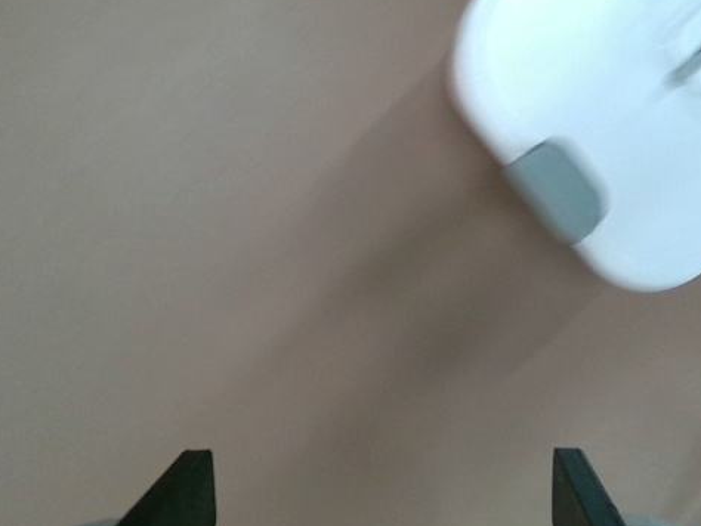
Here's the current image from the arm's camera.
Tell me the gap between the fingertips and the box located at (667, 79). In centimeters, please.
28.8 centimetres
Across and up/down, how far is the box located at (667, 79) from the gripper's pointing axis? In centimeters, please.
right by 15.8 centimetres, up by 14.6 centimetres
